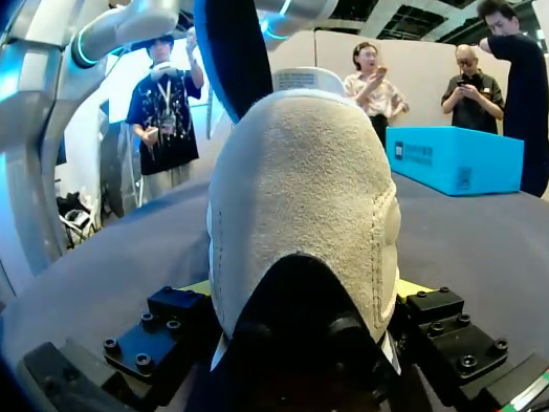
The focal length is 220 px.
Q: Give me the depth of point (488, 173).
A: 308 mm
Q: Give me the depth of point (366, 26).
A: 3231 mm
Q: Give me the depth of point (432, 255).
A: 174 mm
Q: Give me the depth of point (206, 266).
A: 199 mm
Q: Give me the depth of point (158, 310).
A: 70 mm
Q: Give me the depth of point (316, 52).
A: 1591 mm
